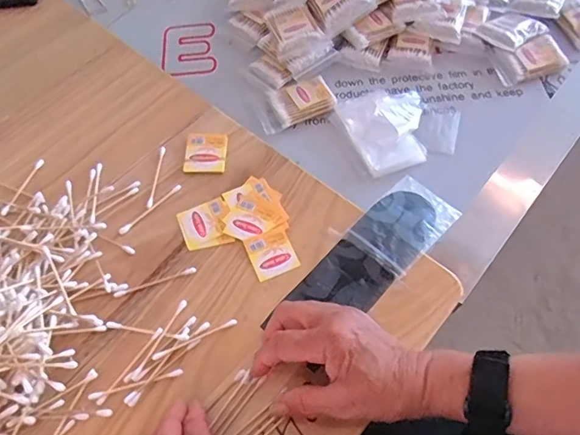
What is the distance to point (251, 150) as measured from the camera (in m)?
0.493

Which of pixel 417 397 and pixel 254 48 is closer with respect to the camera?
pixel 417 397

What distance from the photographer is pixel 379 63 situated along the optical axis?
2.005 ft

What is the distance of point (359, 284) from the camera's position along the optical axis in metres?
0.423

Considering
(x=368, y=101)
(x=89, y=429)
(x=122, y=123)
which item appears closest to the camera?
(x=89, y=429)

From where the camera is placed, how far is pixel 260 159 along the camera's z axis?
1.600 feet

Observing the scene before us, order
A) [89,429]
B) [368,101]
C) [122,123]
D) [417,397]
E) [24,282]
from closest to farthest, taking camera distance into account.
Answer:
[417,397] → [89,429] → [24,282] → [122,123] → [368,101]

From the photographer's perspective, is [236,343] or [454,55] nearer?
[236,343]

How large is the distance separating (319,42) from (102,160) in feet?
0.949

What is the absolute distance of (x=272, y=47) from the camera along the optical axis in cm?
59.8

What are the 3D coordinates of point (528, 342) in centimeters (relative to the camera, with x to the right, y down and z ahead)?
(46.0, 24.1, 93.3)

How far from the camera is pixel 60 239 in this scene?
43.4 cm

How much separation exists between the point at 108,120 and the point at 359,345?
355 mm

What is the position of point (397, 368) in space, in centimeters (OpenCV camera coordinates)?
(7.4, 10.4, 33.3)

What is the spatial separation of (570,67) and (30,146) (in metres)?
0.644

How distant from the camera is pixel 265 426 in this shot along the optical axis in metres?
0.366

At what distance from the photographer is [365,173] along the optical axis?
0.542 metres

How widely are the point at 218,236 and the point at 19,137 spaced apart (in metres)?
0.242

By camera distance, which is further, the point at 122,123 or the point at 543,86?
the point at 543,86

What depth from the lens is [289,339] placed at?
1.150ft

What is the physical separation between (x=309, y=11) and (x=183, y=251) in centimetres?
35.7

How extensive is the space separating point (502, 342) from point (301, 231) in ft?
2.212

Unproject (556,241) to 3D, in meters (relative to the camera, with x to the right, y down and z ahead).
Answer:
(0.560, 0.051, 1.017)
